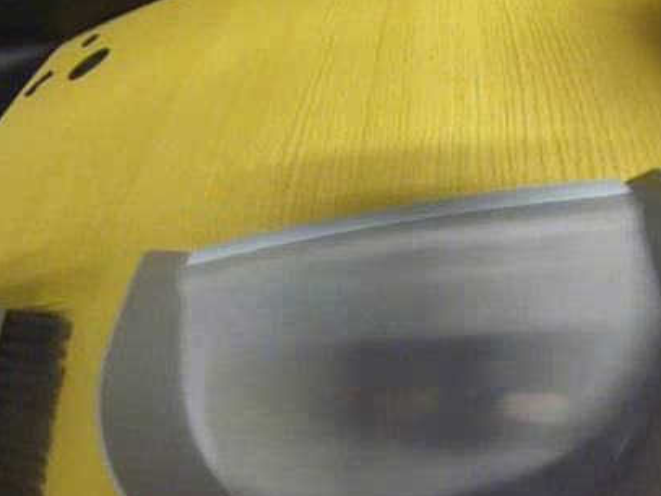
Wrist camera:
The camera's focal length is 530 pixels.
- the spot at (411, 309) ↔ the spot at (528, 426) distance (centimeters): 6.0
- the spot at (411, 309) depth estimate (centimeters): 17.5
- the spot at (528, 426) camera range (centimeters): 14.1
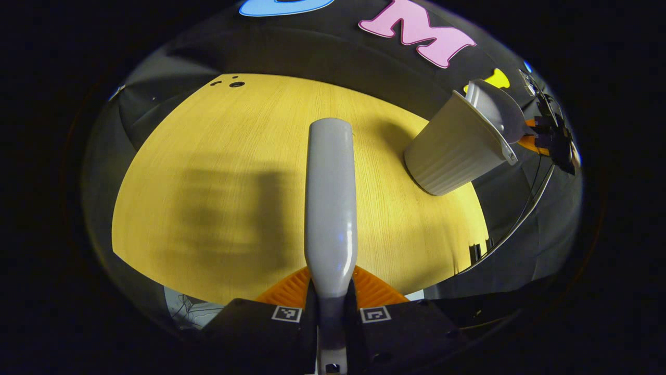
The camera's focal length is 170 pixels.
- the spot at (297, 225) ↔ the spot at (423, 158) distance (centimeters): 32.5
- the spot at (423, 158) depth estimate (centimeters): 34.7
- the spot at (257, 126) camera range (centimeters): 31.7
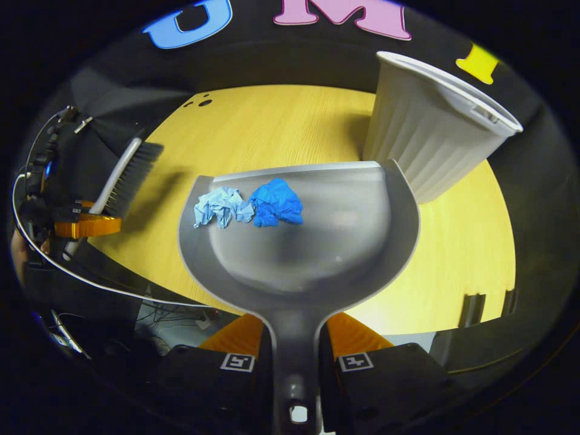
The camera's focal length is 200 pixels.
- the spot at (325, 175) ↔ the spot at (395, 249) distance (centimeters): 9.8
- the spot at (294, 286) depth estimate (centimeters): 15.1
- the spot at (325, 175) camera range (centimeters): 17.6
